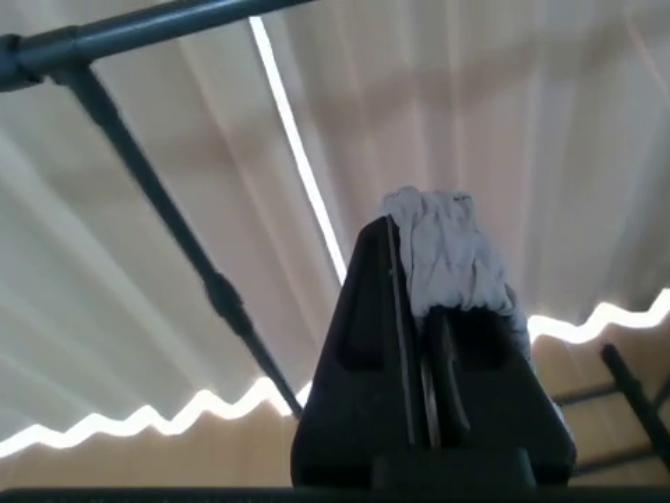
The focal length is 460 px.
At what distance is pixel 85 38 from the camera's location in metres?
0.31

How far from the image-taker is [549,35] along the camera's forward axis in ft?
1.70

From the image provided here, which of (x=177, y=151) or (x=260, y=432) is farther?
(x=260, y=432)

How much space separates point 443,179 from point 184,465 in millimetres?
966

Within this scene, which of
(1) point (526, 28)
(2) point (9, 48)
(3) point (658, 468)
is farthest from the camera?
(3) point (658, 468)

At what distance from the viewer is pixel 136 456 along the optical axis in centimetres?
120.7

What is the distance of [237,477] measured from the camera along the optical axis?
111.0 cm

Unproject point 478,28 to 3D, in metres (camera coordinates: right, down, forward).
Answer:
(0.166, -0.258, 0.510)

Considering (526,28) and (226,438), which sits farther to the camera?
(226,438)

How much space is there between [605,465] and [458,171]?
869 mm

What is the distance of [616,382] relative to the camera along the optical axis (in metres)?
1.13

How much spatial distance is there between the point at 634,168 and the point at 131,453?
4.296 ft

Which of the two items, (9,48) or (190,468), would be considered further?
(190,468)

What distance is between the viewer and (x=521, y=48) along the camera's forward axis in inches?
20.79

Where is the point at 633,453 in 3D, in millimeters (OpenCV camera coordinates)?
(722, 489, 1033)

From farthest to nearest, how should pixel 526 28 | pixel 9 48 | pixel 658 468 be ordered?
pixel 658 468 → pixel 526 28 → pixel 9 48

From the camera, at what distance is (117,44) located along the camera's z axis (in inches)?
12.32

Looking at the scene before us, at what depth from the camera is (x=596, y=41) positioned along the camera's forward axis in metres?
0.53

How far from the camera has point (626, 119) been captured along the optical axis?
2.027 feet

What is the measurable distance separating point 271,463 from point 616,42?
3.568 ft

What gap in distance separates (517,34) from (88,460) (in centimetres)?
137.6

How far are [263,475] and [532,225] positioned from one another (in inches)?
33.37

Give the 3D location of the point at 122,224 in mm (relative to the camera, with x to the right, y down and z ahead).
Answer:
(-322, -42, 715)
